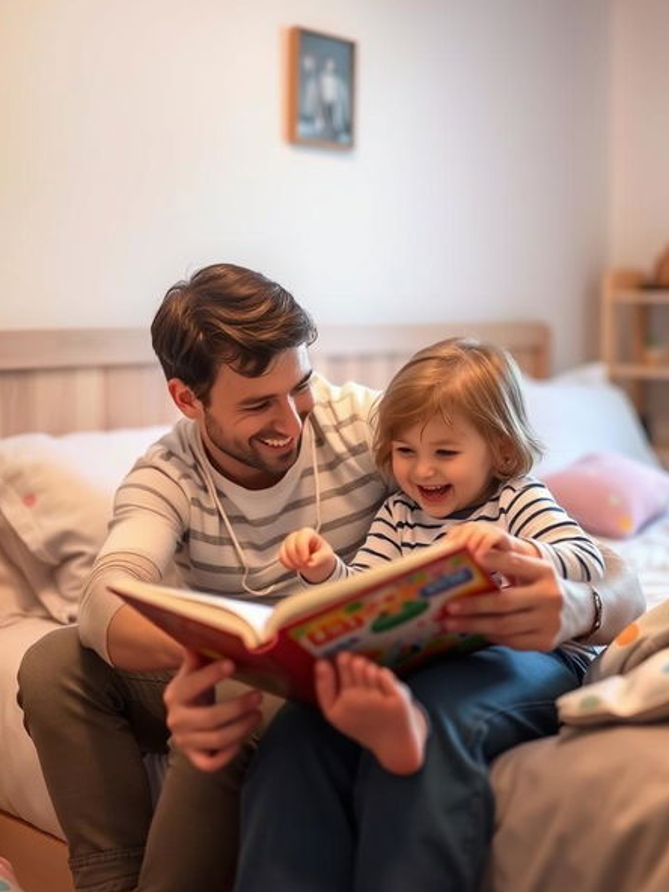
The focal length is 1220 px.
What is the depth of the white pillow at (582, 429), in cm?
292.4
